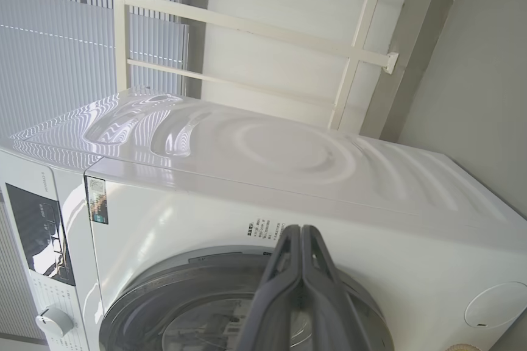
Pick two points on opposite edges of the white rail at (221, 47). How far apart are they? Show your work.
Physical size ≈ 83.1 cm
Opposite edges: (115, 47), (363, 47)
Size in pixels = 363 − 115 = 248 px
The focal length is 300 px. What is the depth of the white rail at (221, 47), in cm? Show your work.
Depth = focal length × physical size ÷ size in pixels = 300 × 83.1 ÷ 248 = 100.5 cm
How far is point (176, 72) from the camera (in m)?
1.076
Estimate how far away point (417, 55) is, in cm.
95.6
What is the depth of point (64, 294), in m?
0.440
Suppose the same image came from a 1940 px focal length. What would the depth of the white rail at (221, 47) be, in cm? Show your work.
Depth = focal length × physical size ÷ size in pixels = 1940 × 83.1 ÷ 248 = 650.1 cm
